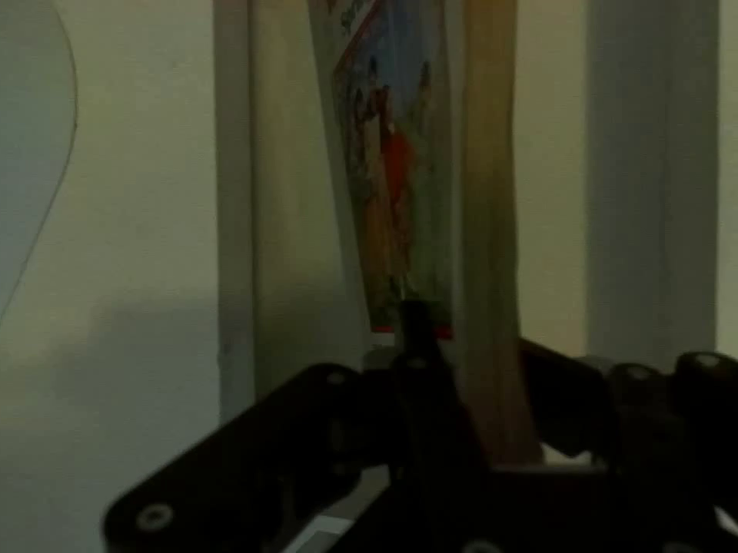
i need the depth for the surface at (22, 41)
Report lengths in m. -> approx. 0.167 m
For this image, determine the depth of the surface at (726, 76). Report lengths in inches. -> approx. 6.7 in
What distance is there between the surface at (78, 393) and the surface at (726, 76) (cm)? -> approx. 21.8 cm
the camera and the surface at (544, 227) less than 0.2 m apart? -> no
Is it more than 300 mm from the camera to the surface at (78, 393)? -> no
